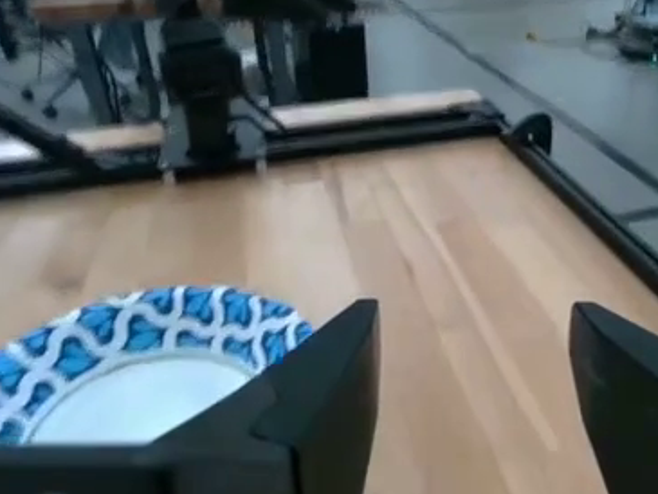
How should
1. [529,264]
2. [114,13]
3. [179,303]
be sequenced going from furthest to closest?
[114,13] → [529,264] → [179,303]

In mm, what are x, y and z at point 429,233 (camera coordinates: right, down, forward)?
(103, -14, 584)

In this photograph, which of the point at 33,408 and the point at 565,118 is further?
the point at 565,118

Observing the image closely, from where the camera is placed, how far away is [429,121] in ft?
2.62

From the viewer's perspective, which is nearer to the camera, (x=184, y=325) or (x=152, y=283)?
(x=184, y=325)

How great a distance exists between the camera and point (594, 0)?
483.6 cm

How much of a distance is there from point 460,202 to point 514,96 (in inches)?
115.55

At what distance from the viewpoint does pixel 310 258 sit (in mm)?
565

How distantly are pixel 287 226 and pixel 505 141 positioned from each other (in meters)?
0.33

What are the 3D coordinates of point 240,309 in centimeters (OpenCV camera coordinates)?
(-5.5, 4.0, 38.7)

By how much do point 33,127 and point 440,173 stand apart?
0.46m

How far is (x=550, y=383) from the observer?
15.96 inches

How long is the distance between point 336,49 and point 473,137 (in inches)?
75.21

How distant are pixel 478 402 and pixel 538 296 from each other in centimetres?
13.3

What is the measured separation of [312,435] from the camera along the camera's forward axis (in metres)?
0.07

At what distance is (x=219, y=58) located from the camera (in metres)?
0.67

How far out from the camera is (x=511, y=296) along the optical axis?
1.606 ft

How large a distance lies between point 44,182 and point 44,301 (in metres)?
0.22

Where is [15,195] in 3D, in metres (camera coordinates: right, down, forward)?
(-0.350, -0.058, 0.716)

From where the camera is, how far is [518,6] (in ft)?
16.40

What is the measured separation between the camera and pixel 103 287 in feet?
1.82

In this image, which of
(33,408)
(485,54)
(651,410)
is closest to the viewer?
(651,410)

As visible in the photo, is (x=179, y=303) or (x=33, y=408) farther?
(x=179, y=303)
